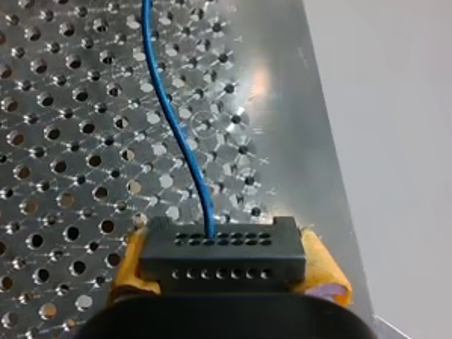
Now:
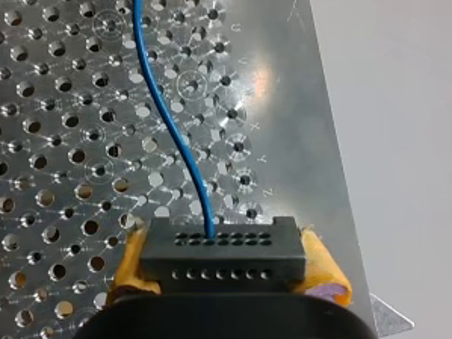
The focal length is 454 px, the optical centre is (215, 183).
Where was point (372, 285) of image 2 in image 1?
[376, 306]
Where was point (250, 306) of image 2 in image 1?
on the gripper
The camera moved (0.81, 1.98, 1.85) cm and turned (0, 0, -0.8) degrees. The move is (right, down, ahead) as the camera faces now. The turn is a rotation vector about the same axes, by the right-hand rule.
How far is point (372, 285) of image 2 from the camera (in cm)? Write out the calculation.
In image 1: (376, 306)
Lens distortion: small
With the camera's turn undone = (376, 306) rotated by (0, 0, 0.8) degrees = (374, 308)
Shift in y = 308 − 285 = 23 px
Pixels from centre = 308 − 183 = 125 px
Depth = (focal length × move down − pixels from centre × move ahead) / shift = (454 × 1.98 − 125 × 1.85) / 23 = (898.92 − 231.25) / 23 = 667.67 / 23 = 29.0 cm
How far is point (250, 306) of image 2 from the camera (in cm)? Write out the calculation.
In image 1: it moves with the camera, so can't triangulate
Depth by eye ≈ 8.2 cm
